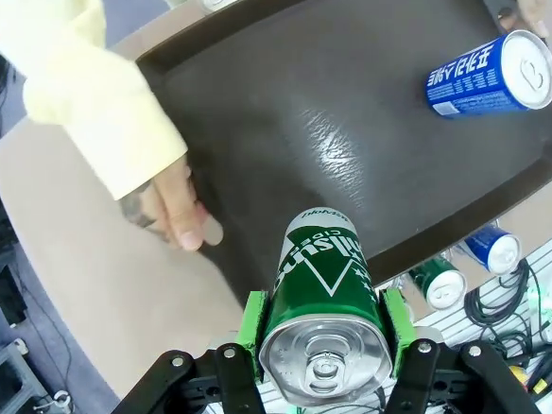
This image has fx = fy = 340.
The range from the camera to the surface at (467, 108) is 22.7 cm.
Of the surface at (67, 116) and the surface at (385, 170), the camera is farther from the surface at (385, 170).
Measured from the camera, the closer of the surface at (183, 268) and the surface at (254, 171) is the surface at (254, 171).
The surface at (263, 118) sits 29.9 cm from the camera.
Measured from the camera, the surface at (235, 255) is 32.0 cm away.
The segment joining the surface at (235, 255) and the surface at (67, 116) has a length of 19.4 cm.
